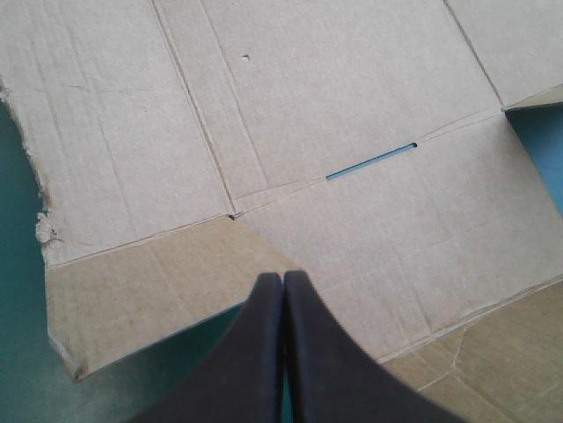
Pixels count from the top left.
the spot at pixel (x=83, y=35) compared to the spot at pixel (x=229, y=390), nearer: The spot at pixel (x=229, y=390).
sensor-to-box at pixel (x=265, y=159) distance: 10.1 in.
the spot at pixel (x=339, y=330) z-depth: 3.4 in.
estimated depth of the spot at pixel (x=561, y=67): 10.6 in.
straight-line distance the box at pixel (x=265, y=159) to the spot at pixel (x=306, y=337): 7.1 in.
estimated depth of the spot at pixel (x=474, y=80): 10.6 in.
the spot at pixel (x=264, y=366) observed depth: 2.9 in.
